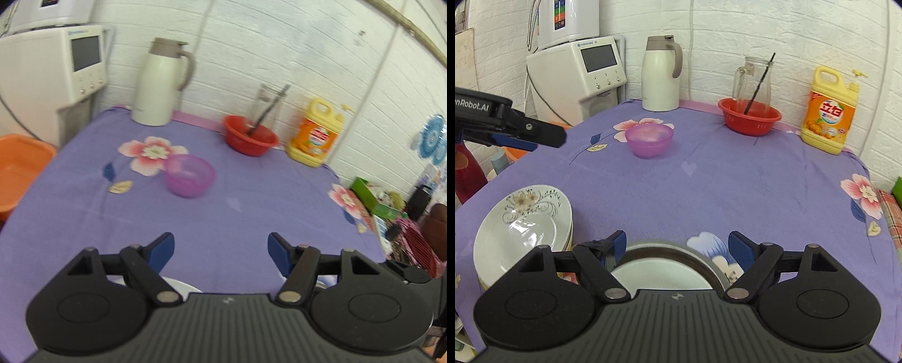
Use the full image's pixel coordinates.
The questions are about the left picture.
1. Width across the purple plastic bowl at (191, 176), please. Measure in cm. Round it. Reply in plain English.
It's about 10 cm across.
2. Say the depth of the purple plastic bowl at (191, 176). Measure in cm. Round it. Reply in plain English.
The depth is 44 cm.
